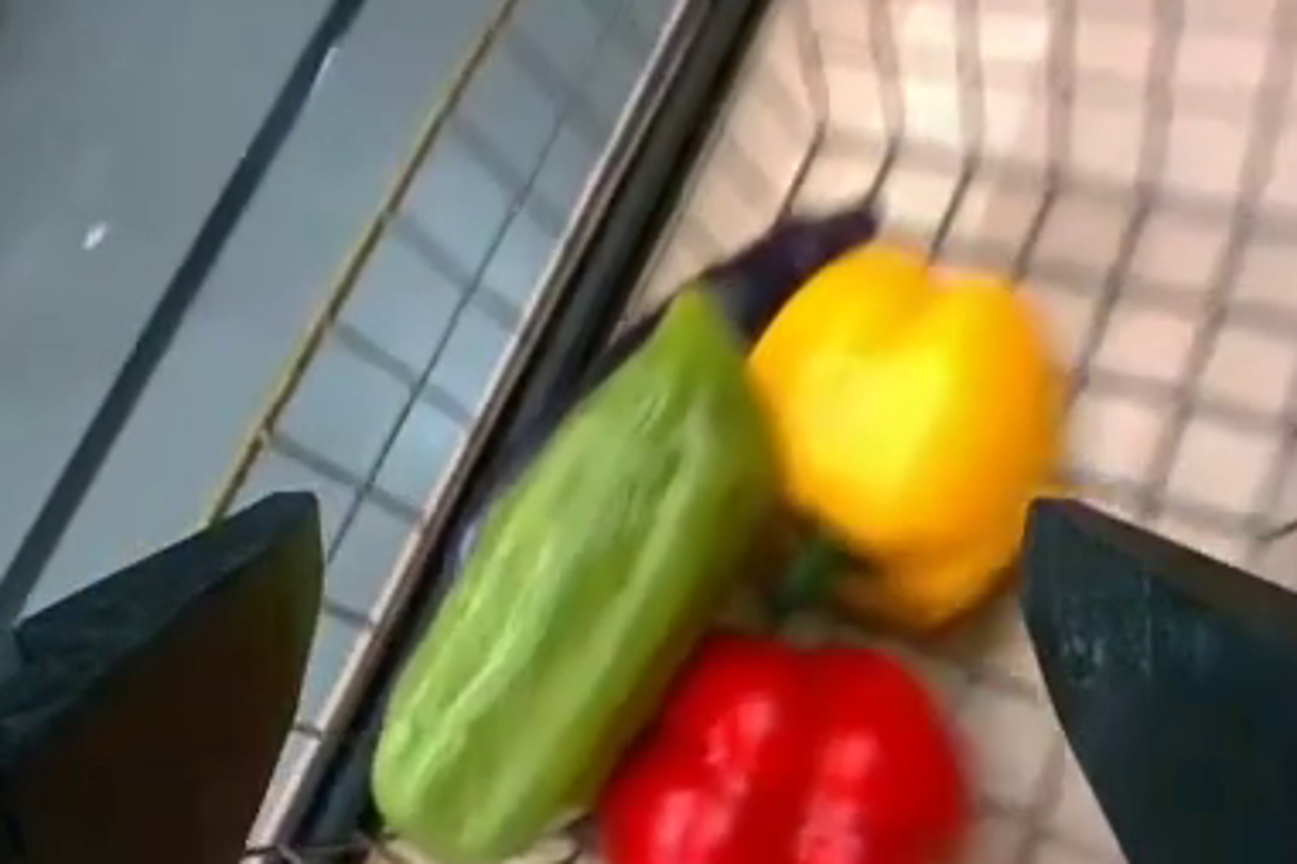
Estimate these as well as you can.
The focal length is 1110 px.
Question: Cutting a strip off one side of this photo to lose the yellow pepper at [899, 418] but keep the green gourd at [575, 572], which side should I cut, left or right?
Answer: right

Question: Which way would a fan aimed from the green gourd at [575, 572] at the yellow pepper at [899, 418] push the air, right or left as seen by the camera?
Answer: right

